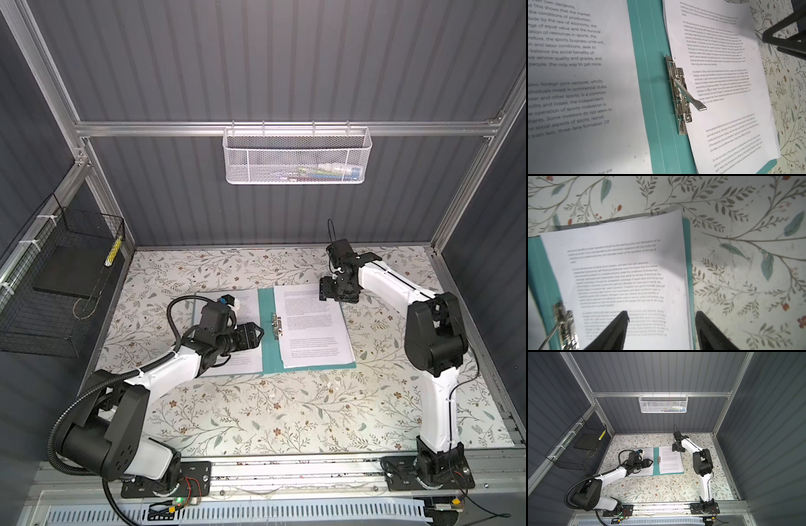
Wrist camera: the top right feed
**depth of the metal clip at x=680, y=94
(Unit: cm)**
20

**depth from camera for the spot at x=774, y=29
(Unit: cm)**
23

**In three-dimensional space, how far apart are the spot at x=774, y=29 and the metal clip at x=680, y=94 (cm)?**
17

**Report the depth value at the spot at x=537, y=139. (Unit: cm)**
12

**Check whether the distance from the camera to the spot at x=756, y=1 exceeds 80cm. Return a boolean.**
false

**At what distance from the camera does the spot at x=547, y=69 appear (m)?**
0.14

